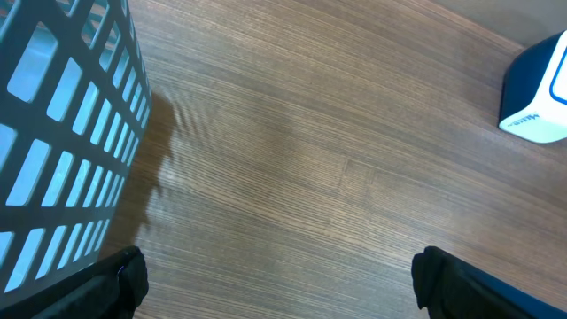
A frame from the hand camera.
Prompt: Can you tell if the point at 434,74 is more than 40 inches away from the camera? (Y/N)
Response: N

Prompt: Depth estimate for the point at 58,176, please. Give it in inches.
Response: 5.7 inches

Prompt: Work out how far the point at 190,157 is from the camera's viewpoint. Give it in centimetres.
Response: 31.0 centimetres

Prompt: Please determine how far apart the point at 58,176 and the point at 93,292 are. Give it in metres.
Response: 0.104 metres

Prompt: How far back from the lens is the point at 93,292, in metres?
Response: 0.071 metres

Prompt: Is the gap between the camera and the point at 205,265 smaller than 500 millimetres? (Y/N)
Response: Y

